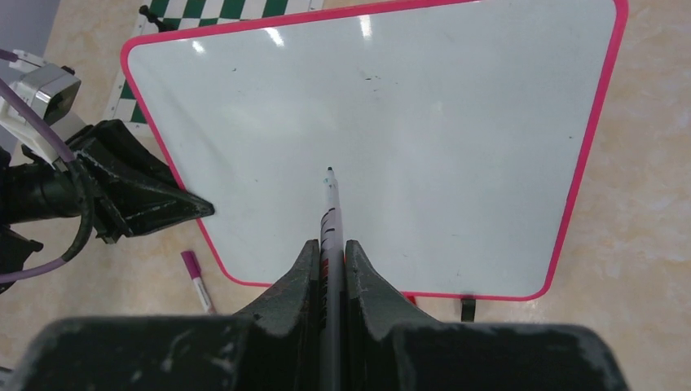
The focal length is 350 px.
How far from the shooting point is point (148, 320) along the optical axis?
33 mm

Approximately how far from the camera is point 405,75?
0.248 m

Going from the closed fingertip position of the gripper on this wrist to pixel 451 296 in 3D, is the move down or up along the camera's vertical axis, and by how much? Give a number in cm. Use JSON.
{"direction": "down", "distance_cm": 8.1}

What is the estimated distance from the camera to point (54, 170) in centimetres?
30.7

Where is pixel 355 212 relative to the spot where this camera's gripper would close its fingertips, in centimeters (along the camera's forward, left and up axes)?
(18.0, -1.3, 0.7)

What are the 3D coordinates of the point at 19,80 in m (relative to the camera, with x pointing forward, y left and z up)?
(0.263, 0.246, 0.089)

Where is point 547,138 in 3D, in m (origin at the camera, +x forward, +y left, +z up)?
(0.246, -0.142, 0.042)

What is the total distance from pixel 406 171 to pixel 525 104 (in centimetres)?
10.1

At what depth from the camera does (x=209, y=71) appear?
0.867 ft

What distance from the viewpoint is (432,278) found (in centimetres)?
35.3

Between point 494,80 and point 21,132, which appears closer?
point 494,80

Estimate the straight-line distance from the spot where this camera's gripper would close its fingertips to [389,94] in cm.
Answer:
15.1

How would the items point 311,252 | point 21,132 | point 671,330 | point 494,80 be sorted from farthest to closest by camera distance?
point 671,330, point 21,132, point 494,80, point 311,252

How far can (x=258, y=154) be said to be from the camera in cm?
30.5

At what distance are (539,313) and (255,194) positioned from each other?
0.311 metres

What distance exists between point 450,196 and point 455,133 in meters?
0.059

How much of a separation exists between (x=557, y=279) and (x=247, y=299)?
0.356 m

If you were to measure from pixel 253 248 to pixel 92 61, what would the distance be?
1.648ft

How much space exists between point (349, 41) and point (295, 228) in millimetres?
185

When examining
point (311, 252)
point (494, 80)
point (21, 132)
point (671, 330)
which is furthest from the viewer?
point (671, 330)

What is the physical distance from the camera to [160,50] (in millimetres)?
259

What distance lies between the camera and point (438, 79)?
0.244 meters

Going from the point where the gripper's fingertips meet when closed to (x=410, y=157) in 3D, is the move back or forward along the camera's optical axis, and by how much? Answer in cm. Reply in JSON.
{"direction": "forward", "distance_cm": 13.8}

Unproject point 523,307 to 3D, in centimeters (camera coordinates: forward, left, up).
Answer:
(36.5, -18.5, -11.4)

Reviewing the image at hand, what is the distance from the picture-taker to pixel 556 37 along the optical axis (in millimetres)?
210

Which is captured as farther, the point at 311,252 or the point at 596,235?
the point at 596,235

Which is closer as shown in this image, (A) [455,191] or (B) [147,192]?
(A) [455,191]
